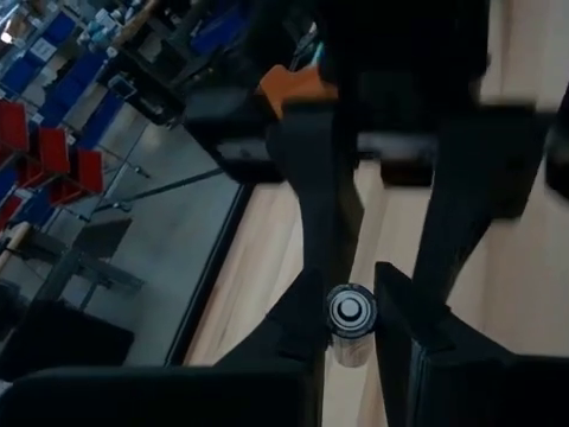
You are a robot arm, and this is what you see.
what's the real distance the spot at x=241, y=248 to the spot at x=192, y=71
2.675 meters
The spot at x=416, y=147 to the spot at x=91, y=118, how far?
4.479 meters
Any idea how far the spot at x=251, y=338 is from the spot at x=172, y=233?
2.901 meters
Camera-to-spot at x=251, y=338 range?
0.066 meters
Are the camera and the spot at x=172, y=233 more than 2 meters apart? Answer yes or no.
Yes
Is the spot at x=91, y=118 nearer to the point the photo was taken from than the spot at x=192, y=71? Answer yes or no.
No
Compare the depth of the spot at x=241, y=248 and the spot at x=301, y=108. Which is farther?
The spot at x=241, y=248
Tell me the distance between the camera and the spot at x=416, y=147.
0.148 meters
